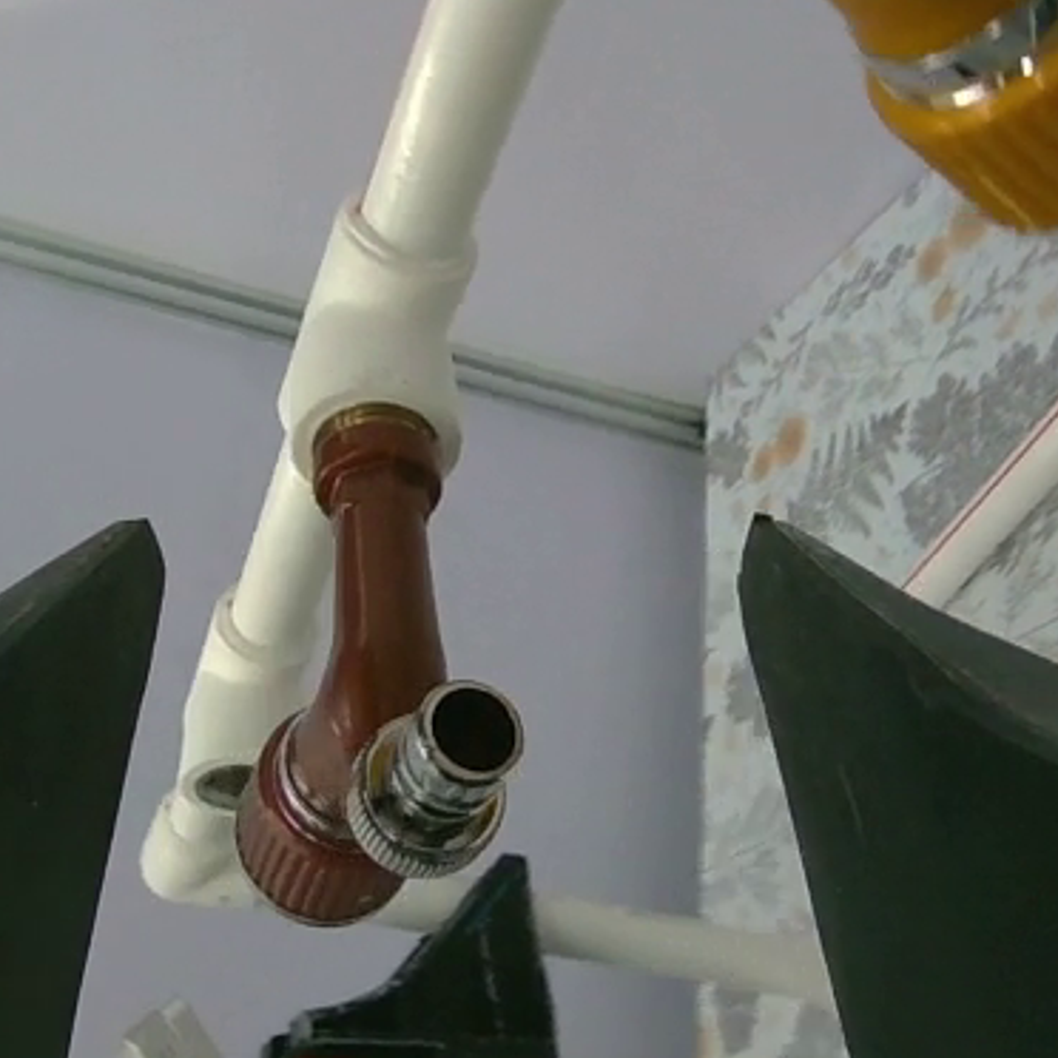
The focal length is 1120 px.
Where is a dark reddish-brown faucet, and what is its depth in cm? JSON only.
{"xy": [376, 789], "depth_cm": 16.7}
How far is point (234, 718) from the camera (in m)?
0.34
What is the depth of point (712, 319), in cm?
91.9
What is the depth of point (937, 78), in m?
0.12
